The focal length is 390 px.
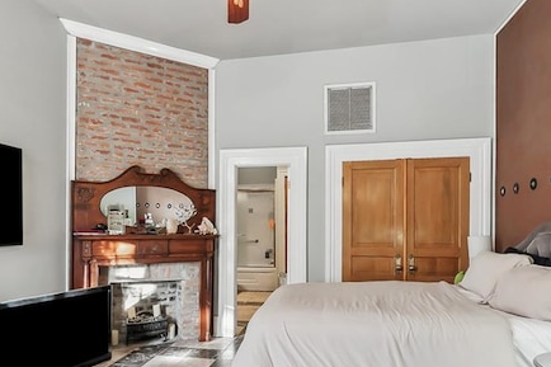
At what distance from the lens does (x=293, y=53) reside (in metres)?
4.58

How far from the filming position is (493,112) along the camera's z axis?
4.20m

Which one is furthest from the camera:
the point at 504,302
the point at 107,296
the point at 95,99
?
the point at 95,99

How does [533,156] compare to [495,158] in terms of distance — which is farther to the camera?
[495,158]

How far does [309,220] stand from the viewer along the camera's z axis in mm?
4448

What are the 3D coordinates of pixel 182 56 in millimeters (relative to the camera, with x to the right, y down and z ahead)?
(-1060, -1413, 4499)

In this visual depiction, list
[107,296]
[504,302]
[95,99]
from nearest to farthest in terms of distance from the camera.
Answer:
[504,302], [107,296], [95,99]

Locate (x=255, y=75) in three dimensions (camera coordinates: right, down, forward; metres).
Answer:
(-0.24, -1.24, 4.66)

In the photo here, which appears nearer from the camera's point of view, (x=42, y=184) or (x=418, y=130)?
(x=42, y=184)

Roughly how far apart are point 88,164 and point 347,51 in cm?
302

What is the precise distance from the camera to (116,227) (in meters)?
3.94

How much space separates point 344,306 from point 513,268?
1.15 metres

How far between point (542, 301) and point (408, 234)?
2.08 metres

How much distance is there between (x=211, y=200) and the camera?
452 centimetres

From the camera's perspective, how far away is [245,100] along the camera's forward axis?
15.3ft

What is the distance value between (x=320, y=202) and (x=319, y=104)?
1.10 meters

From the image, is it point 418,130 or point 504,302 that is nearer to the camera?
point 504,302

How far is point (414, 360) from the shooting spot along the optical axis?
2.06m

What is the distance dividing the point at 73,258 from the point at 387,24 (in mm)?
3825

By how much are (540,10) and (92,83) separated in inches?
159

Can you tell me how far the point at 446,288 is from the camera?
10.1 feet

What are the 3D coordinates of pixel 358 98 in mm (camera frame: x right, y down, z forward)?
(907, -924, 4459)

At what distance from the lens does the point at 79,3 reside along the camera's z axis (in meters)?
3.55
